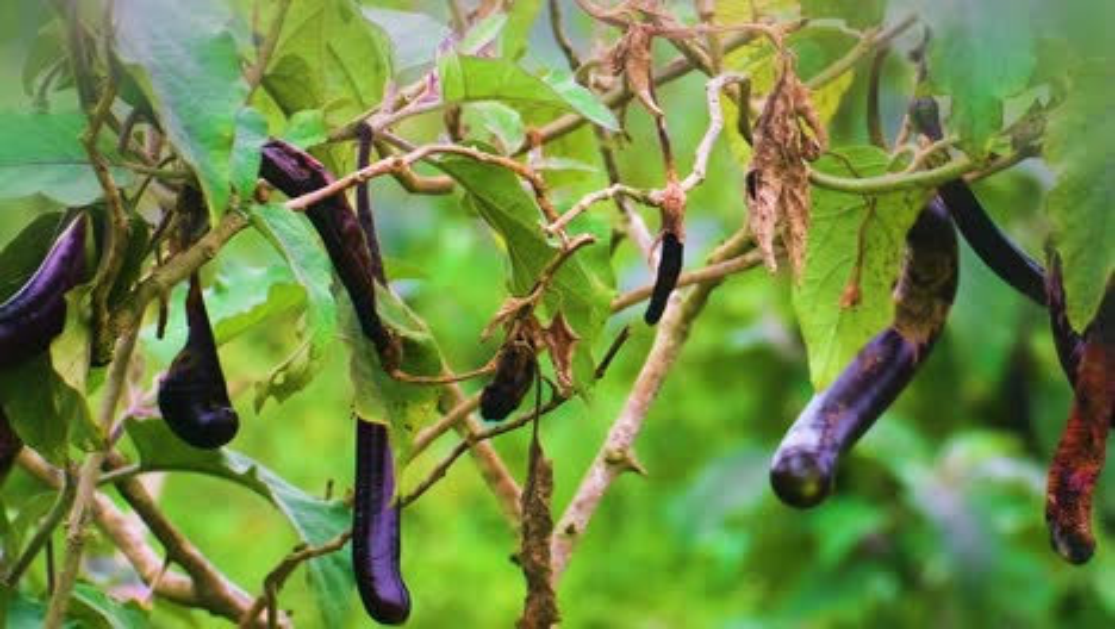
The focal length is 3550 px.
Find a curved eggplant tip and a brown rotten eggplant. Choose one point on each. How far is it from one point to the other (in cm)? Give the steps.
Curved eggplant tip: pixel (198, 420), depth ≈ 198.0 cm
Brown rotten eggplant: pixel (873, 365), depth ≈ 220.8 cm
Gap across the image ≈ 39.7 cm
Depth gap = 220.8 - 198.0 = 22.8 cm
Total distance = √(gap across the image² + depth gap²) = √(39.7² + 22.8²) = 45.8 cm
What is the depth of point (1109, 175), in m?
1.974
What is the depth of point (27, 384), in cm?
198.8
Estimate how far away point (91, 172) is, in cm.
194.7
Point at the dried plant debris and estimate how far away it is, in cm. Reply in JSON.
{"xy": [785, 167], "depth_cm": 200.6}
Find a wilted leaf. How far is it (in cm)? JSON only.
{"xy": [537, 253], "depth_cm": 203.2}
